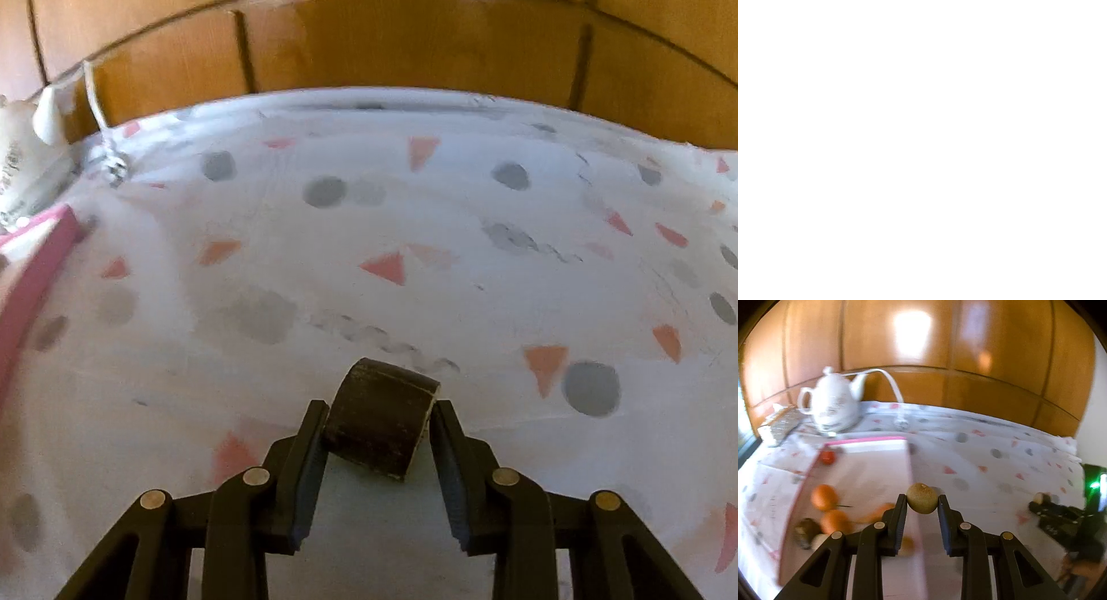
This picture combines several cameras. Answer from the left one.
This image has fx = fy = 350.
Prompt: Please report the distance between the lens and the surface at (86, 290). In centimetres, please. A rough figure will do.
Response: 18 cm.

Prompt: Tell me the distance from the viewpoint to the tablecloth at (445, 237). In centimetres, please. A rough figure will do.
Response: 20 cm.

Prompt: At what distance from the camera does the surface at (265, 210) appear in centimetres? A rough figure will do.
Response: 23 cm.

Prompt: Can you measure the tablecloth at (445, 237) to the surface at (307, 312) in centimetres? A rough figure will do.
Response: 9 cm.

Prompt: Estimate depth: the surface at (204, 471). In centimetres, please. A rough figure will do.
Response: 11 cm.

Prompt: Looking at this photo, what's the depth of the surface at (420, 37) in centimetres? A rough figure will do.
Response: 30 cm.

